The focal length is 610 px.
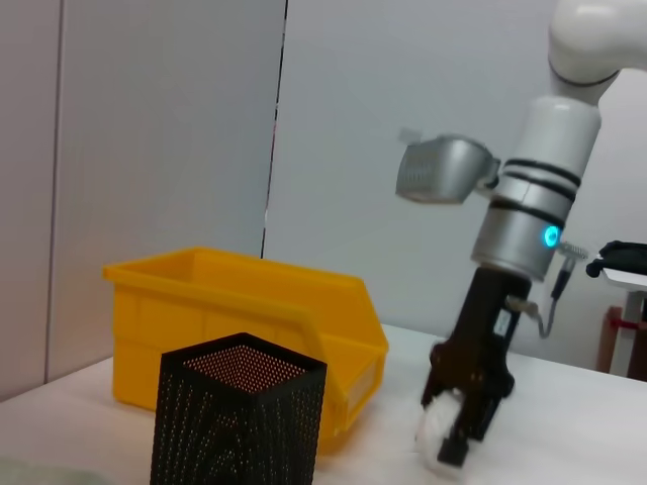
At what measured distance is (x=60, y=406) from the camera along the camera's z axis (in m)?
0.52

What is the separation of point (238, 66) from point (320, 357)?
0.46 m

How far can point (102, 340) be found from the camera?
2.036ft

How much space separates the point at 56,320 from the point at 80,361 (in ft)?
0.19

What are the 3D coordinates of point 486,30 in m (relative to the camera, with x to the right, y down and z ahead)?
(0.216, -0.273, 0.788)

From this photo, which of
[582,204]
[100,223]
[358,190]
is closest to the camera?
[100,223]

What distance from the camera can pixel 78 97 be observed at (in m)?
0.54

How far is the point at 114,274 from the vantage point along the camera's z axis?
19.65 inches

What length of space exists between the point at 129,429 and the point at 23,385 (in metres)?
0.12

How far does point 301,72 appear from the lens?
879mm

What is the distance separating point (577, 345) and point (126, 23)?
2.52m

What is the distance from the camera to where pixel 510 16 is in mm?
777

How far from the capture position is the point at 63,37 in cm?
50.7

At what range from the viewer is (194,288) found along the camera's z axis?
0.48 metres

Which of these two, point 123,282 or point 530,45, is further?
point 530,45

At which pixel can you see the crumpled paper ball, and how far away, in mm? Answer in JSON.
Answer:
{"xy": [434, 432], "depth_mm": 460}

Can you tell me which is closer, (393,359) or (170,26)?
(170,26)

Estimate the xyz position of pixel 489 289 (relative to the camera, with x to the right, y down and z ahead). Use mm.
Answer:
(133, 34, 474)
